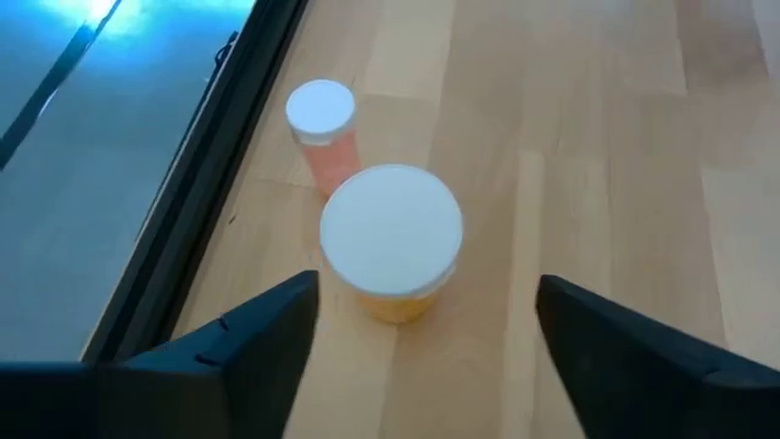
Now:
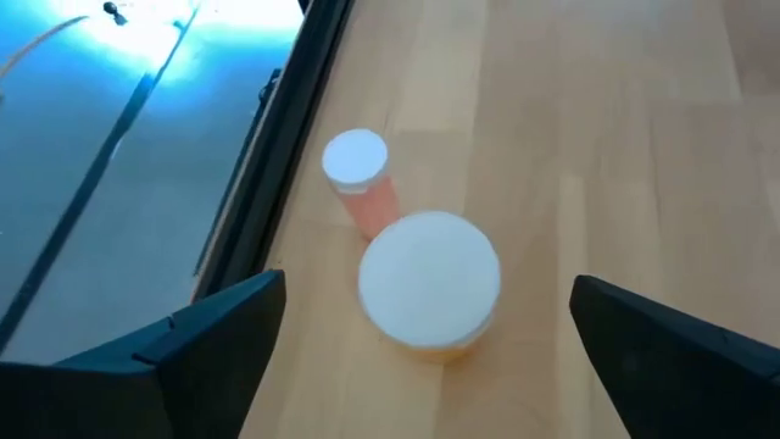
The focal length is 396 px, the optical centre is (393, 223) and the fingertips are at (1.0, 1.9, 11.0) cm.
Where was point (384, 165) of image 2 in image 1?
[350, 117]
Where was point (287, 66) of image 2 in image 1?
[244, 28]
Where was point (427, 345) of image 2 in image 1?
[385, 293]
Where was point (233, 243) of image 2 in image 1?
[179, 204]
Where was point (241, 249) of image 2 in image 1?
[189, 210]
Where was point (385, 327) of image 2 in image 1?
[346, 274]
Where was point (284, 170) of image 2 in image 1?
[240, 131]
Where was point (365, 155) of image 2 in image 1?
[331, 105]
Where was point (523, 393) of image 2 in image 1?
[475, 351]
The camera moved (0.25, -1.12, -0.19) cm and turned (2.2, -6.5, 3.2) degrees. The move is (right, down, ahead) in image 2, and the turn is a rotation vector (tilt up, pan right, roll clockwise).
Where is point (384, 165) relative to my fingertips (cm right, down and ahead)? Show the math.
In image 1: (350, 117)
Lens distortion: small
Corrected for the turn = (350, 117) rotated by (-2.2, 6.5, -3.2) degrees = (390, 135)
Shift in y = 135 - 165 = -30 px
Pixels from centre = 135 - 223 = -88 px
Depth = (focal length × move down - pixels from centre × move ahead) / shift = (396 × (-1.12) - (-88) × (-0.19)) / (-30) = (-443.52 - 16.72) / (-30) = -460.24 / (-30) = 15.3 cm
Right of the camera = (x - centre x) × depth / focal length = (384 - 393) × 15.3 / 396 = -0.3 cm
Down from the camera = (y - centre y) × depth / focal length = (165 - 223) × 15.3 / 396 = -2.2 cm
Offset = (right, down, depth) - fingertips = (-0.3, -2.2, 15.3) - (1.0, 1.9, 11.0) = (-1.3, -4.1, 4.3) cm
Would the fingertips close on that exact spot? no
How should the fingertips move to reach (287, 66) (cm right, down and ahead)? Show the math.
In image 1: (244, 28)
Lens distortion: small
Corrected for the turn = (244, 28) rotated by (-2.2, 6.5, -3.2) degrees = (286, 60)
Shift in y = 60 - 66 = -6 px, too small to triangulate
Depth ≈ 24.4 cm
Right of the camera = (x - centre x) × depth / focal length = (287 - 393) × 24.4 / 396 = -6.5 cm
Down from the camera = (y - centre y) × depth / focal length = (66 - 223) × 24.4 / 396 = -9.7 cm
Offset = (right, down, depth) - fingertips = (-6.5, -9.7, 24.4) - (1.0, 1.9, 11.0) = (-7.5, -11.6, 13.4) cm
Would the fingertips close on that exact spot? no
